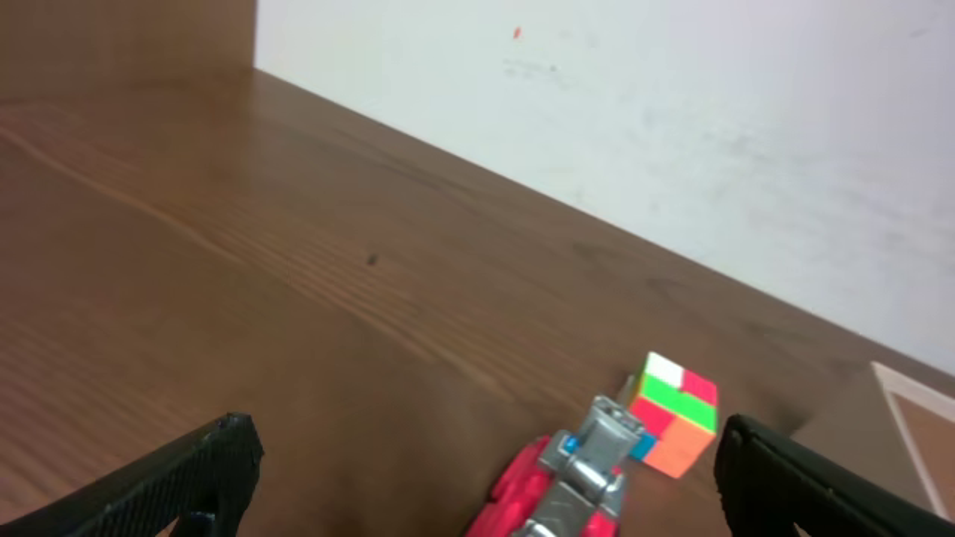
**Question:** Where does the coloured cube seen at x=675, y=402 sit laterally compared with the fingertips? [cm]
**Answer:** 12.2 cm right

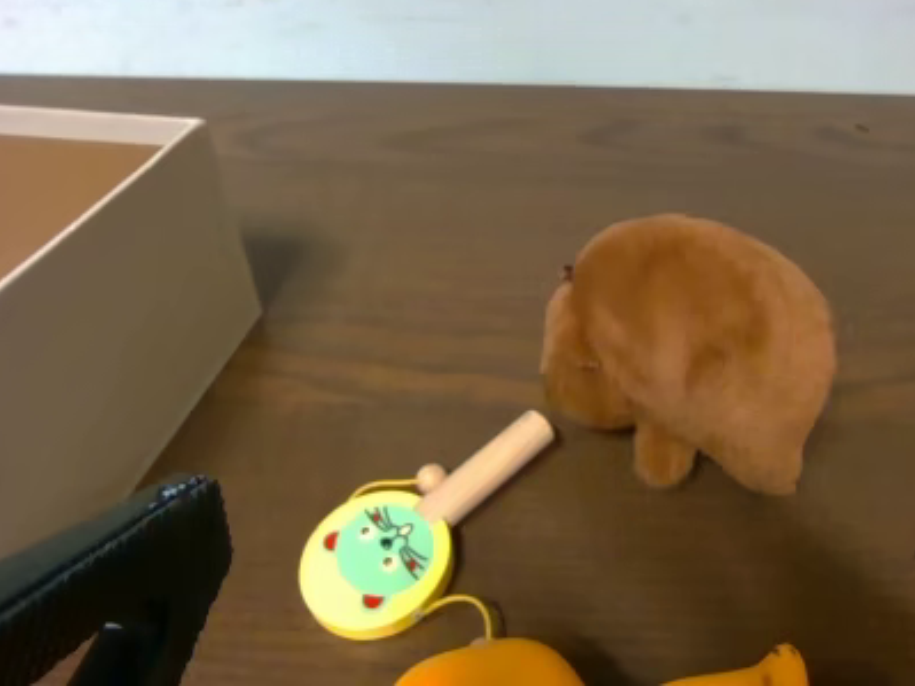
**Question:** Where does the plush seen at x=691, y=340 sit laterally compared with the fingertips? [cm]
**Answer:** 3.9 cm right

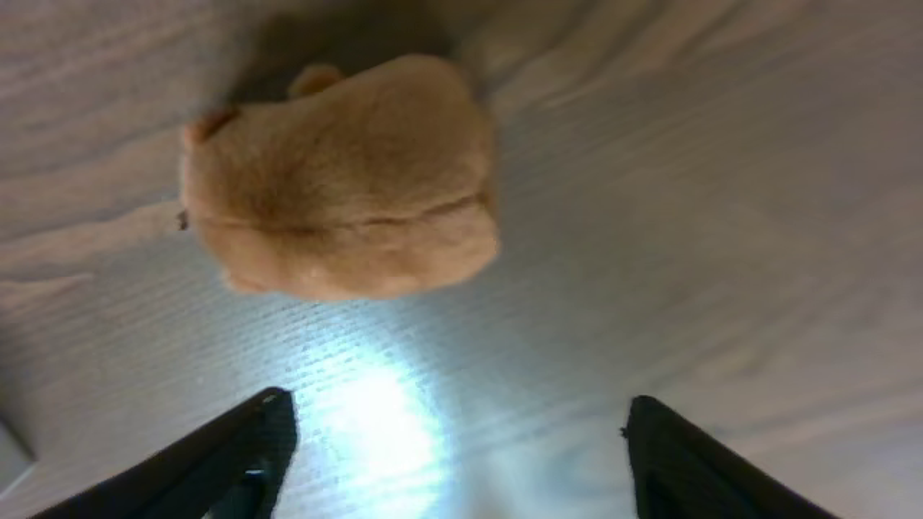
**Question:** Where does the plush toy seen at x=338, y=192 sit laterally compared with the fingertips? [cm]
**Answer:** 3.7 cm left

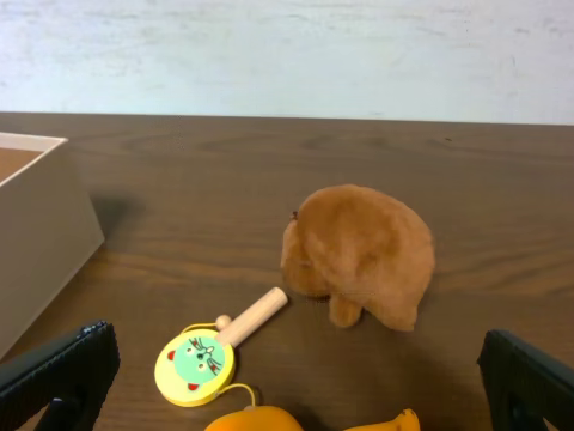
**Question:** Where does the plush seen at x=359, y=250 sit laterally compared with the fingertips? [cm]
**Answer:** 3.9 cm right

